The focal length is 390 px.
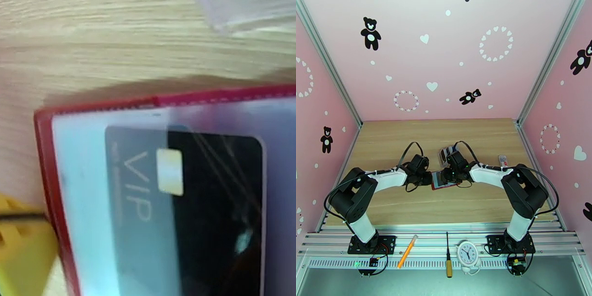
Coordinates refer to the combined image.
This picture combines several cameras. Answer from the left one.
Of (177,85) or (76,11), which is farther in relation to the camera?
(76,11)

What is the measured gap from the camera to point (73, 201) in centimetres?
13.7

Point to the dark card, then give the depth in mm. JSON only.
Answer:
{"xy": [204, 220], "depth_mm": 97}

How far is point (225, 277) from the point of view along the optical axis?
9.5 cm

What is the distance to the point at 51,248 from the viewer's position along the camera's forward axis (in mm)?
141

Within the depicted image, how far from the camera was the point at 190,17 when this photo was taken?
0.104m

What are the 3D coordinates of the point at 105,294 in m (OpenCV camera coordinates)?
(-0.017, 0.053, 0.133)

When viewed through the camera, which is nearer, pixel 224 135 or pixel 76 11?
pixel 224 135

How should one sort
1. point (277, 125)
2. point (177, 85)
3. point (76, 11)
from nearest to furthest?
1. point (277, 125)
2. point (177, 85)
3. point (76, 11)

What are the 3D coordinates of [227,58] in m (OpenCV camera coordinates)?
(0.021, -0.024, 0.099)

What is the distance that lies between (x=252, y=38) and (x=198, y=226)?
0.166ft

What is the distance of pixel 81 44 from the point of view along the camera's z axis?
0.429 ft

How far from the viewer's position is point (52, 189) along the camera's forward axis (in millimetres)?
149

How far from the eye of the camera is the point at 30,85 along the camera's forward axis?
0.497ft

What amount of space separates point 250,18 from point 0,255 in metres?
0.102

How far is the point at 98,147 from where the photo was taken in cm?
12.3

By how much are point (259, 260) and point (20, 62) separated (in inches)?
4.80

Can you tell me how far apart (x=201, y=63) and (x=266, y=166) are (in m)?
0.034
